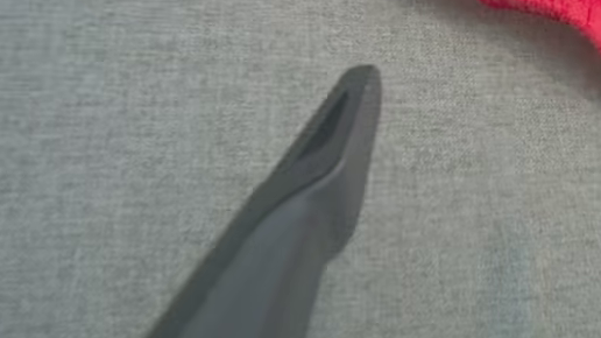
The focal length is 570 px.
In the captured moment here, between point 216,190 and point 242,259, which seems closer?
point 242,259

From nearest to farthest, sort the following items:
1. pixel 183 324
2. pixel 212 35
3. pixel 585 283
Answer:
1. pixel 183 324
2. pixel 585 283
3. pixel 212 35

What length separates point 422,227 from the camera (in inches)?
5.70

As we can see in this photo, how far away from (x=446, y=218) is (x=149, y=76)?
0.271 feet

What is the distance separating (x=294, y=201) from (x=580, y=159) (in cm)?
10.0

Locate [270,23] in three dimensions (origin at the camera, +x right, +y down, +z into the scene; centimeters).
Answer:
(-0.9, -4.0, 16.2)

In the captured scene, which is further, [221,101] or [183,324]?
[221,101]

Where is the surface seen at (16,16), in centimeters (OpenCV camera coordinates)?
(-7.0, -3.9, 16.3)

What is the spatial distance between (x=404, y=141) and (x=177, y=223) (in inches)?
2.21

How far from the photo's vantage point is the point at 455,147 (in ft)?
0.491

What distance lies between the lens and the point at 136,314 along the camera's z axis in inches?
5.62

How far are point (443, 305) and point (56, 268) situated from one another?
0.278 feet

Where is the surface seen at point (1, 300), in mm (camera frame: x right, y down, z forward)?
(-59, 26, 144)

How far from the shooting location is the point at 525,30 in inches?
6.30

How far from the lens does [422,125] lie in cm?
15.2

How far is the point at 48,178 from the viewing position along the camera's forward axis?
0.151 m

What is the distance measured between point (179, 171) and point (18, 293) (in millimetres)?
39

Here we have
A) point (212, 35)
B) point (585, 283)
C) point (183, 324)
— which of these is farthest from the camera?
point (212, 35)

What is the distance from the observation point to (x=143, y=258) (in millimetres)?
146

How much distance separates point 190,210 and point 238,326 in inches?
3.06

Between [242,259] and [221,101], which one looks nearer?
[242,259]

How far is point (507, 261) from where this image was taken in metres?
0.142

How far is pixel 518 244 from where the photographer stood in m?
0.143
